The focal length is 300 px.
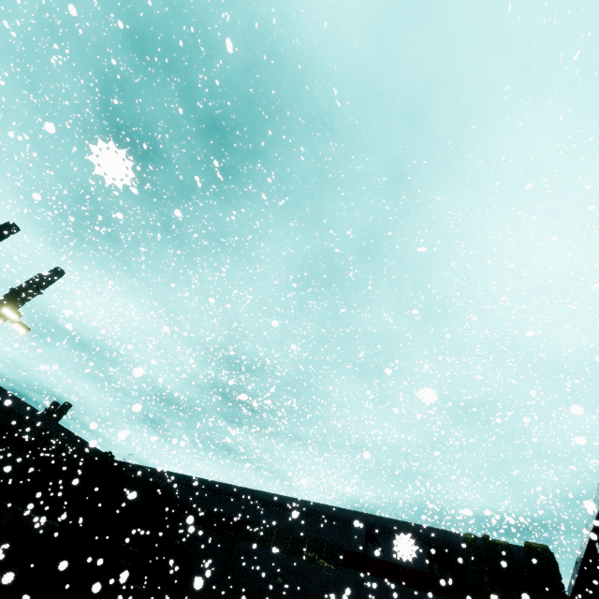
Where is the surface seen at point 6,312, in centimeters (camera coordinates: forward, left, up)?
(1432, 1403, -60)

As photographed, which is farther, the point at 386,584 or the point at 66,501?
the point at 66,501

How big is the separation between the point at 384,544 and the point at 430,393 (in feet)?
84.5

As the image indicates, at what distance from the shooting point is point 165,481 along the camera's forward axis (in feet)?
107

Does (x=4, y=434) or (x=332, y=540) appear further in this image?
(x=4, y=434)

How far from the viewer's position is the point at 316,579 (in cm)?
2106

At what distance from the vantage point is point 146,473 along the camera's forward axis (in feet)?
113

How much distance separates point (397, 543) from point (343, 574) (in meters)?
25.1

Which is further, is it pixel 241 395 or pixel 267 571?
pixel 267 571

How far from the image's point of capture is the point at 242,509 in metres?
26.8

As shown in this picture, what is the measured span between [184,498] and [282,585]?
44.2 ft

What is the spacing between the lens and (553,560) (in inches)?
675

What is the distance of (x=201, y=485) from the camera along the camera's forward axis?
30359mm

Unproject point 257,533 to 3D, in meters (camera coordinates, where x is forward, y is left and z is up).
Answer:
(25.03, 3.48, -19.59)

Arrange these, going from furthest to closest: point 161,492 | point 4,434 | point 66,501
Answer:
point 4,434, point 161,492, point 66,501

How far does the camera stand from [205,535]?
26562mm

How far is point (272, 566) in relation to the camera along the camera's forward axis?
22719 mm

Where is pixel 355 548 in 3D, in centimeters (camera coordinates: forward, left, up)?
(2133, -397, -1776)

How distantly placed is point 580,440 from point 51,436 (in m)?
44.5

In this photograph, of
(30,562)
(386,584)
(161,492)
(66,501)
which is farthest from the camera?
(161,492)

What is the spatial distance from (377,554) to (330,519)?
1667cm

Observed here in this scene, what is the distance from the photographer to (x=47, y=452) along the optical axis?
3269 cm

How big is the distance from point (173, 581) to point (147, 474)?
1214 centimetres
